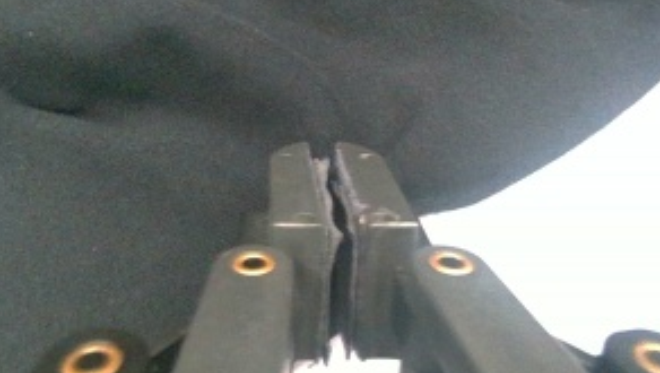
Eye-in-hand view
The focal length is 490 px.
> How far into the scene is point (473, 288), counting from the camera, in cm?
Roughly 7 centimeters.
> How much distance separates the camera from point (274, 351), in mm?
I'd estimate 56 millimeters.
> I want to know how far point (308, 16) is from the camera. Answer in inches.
Roughly 6 inches.
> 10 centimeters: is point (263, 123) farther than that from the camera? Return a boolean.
True
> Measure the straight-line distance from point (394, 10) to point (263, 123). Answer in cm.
Roughly 6 centimeters.
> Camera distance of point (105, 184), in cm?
14 centimeters.
